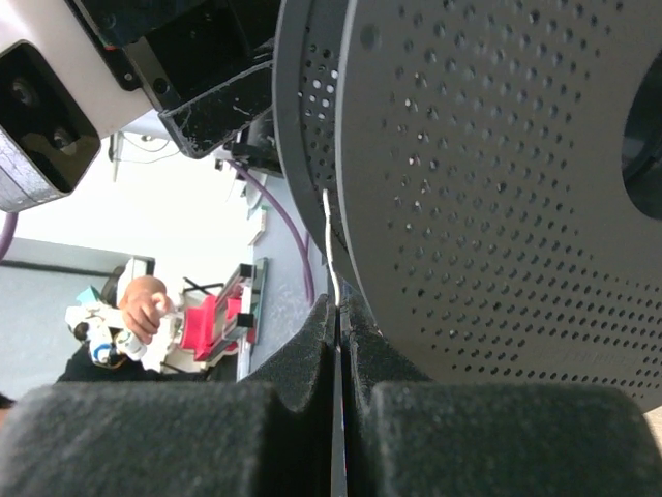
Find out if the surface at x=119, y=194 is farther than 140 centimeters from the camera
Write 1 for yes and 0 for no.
1
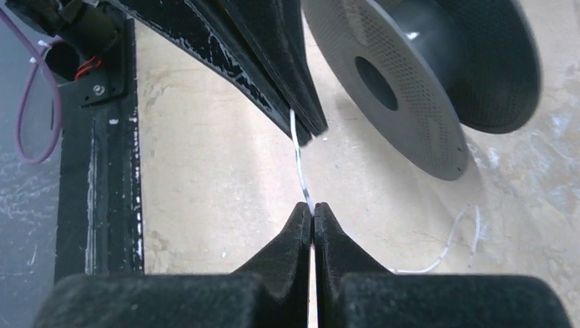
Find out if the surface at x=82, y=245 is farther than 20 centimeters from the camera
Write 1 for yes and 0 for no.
1
